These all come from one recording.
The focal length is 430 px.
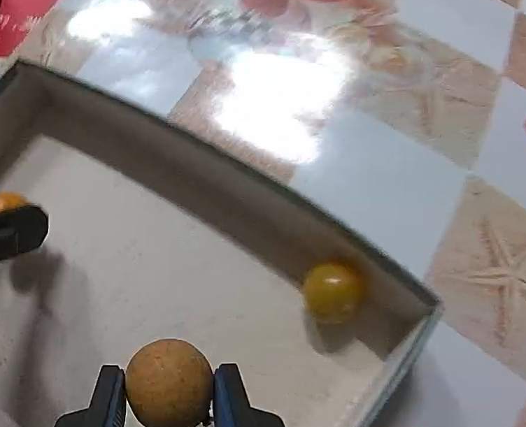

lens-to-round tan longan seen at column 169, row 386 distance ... 3.9 inches
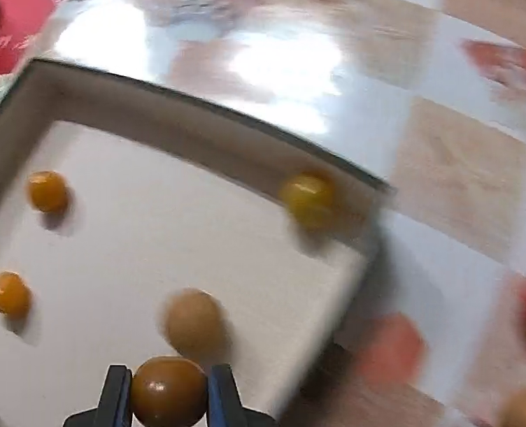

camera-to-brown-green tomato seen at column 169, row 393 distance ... 4.0 inches
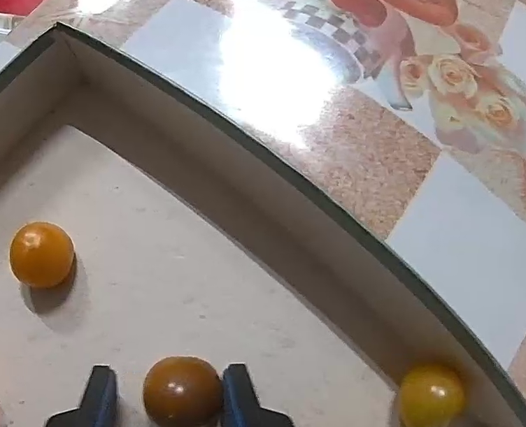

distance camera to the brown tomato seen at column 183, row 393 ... 4.1 inches
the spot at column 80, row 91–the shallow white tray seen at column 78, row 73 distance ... 0.3 inches
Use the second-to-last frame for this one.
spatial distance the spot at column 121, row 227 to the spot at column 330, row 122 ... 4.5 inches
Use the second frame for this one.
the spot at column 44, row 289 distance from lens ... 7.6 inches
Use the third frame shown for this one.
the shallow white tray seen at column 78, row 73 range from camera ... 6.1 inches
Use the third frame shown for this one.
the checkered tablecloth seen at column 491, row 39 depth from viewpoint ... 6.9 inches
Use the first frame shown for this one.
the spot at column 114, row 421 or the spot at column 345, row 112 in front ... the spot at column 114, row 421
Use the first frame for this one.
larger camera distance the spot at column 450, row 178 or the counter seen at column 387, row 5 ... the counter seen at column 387, row 5
